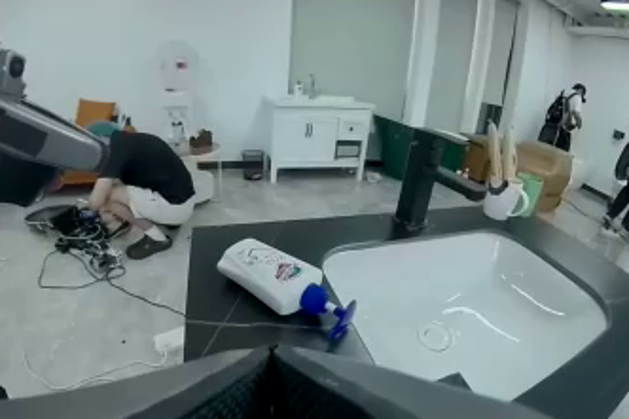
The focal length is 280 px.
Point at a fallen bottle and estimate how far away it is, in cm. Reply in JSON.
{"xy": [269, 272], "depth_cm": 31.8}
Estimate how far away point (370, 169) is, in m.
3.234
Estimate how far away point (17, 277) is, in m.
1.266
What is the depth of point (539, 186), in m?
0.530
